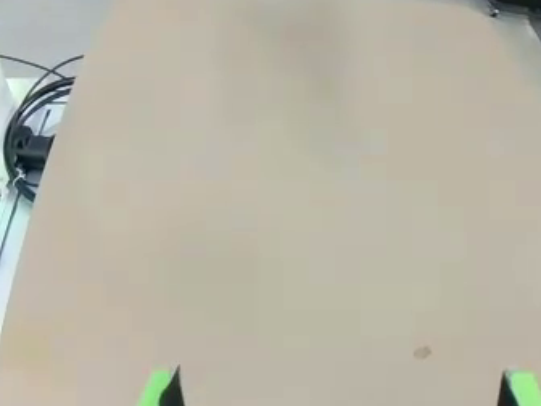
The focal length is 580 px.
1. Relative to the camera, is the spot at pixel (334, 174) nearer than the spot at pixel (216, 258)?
no
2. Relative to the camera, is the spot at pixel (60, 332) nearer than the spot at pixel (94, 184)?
yes
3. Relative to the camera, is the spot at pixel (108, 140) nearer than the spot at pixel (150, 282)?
no
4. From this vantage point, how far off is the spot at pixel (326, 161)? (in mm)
about 597 mm
